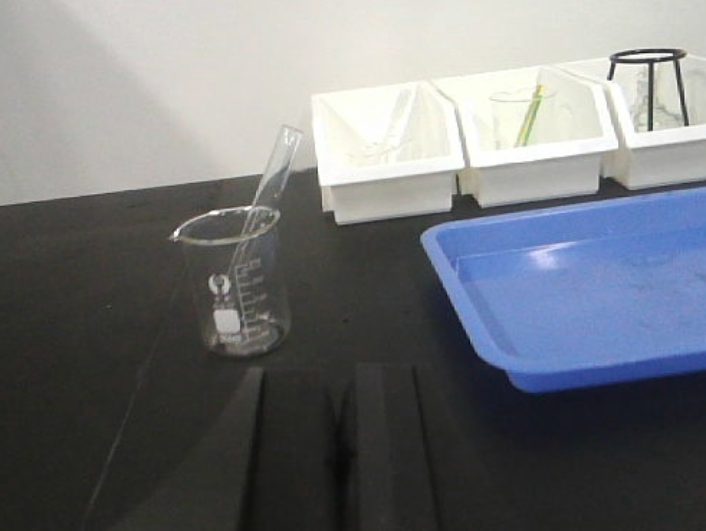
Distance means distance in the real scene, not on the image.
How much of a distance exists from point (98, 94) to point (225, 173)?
0.203 m

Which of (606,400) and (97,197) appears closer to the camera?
(606,400)

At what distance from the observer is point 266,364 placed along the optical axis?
516 millimetres

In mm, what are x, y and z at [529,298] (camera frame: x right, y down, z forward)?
(138, 26, 562)

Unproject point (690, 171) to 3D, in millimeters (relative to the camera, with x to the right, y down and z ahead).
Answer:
(359, -100, 764)

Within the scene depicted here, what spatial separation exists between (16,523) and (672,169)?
68.5 centimetres

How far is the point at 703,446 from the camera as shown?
0.391 m

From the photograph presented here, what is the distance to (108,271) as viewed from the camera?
28.70 inches

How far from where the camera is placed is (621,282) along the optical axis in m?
0.570

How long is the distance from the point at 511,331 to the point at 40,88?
2.487 ft

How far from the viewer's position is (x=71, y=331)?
23.89 inches

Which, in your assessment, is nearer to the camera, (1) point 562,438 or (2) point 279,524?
(2) point 279,524

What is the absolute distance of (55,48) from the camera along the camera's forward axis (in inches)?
36.99

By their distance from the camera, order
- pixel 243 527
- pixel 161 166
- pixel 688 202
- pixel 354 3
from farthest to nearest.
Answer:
pixel 161 166
pixel 354 3
pixel 688 202
pixel 243 527

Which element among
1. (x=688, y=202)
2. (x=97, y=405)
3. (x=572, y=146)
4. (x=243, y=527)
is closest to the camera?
(x=243, y=527)

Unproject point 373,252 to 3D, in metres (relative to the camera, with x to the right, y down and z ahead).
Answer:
(0.019, -0.012, 0.693)

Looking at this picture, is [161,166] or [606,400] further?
[161,166]

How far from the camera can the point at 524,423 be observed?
1.394 feet

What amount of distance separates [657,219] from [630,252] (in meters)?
0.054

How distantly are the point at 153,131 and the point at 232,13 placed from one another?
19.9cm

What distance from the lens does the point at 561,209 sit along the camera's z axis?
2.121ft

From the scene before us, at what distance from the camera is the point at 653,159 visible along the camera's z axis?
0.752 meters

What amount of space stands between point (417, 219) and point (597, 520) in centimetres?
44.6
